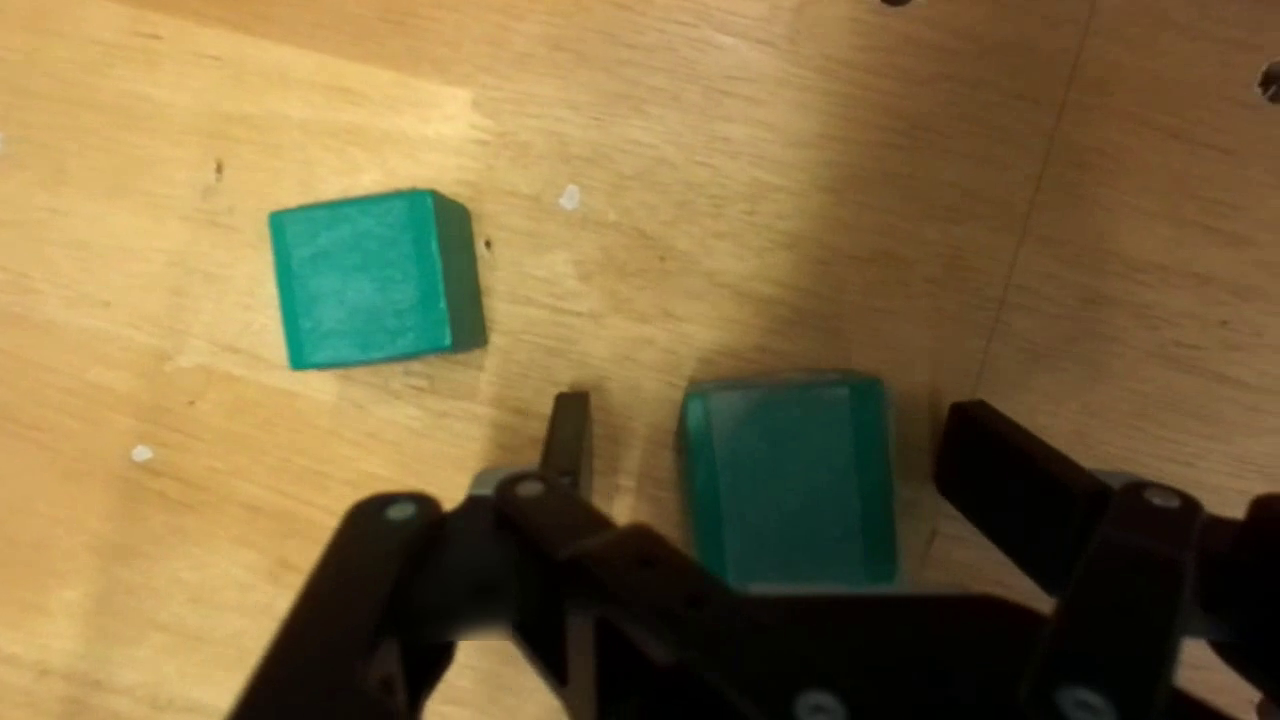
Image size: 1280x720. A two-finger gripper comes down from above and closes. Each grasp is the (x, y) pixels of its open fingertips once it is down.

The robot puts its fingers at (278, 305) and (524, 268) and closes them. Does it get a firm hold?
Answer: Yes

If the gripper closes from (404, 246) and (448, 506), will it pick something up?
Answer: No

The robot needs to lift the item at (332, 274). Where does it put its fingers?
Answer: [[250, 231], [551, 343]]

